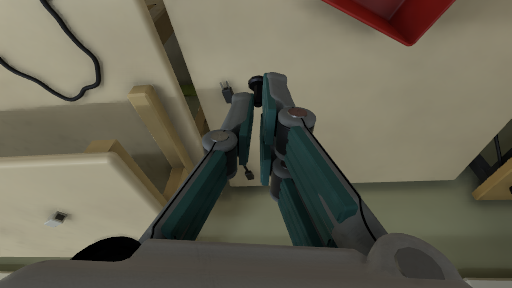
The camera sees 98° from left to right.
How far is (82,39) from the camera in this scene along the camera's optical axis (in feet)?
1.21

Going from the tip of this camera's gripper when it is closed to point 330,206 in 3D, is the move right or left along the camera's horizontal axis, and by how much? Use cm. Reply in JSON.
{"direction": "right", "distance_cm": 1.8}

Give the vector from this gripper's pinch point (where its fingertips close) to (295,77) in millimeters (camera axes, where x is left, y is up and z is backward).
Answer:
(-77, 116, -310)

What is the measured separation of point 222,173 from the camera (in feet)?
0.29

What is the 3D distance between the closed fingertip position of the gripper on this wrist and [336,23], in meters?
0.33

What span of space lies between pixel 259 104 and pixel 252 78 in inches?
0.67

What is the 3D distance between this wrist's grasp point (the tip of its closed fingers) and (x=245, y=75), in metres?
0.33

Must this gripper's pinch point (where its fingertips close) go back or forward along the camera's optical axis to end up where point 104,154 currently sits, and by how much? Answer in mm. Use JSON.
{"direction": "forward", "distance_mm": 160}

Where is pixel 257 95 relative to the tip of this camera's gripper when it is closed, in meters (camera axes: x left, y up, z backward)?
(0.000, 0.015, -0.005)

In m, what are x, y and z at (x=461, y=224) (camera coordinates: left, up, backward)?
(-0.552, -0.216, -0.604)

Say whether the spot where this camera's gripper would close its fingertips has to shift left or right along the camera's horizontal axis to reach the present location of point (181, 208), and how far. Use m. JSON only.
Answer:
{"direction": "left", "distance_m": 0.022}

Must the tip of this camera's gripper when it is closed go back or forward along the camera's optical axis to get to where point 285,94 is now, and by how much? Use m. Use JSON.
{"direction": "back", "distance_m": 0.025}

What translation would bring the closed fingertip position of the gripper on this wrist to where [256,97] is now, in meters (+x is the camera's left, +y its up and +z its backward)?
(0.000, 0.013, -0.004)

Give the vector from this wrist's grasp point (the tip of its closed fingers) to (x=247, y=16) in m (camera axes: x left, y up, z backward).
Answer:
(0.014, 0.192, -0.233)

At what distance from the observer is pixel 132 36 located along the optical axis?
362mm

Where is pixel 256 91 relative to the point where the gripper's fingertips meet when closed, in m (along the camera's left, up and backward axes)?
(0.000, 0.017, -0.006)

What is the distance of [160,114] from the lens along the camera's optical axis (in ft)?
1.47

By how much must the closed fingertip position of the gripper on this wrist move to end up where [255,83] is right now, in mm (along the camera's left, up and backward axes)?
(1, 23, -8)
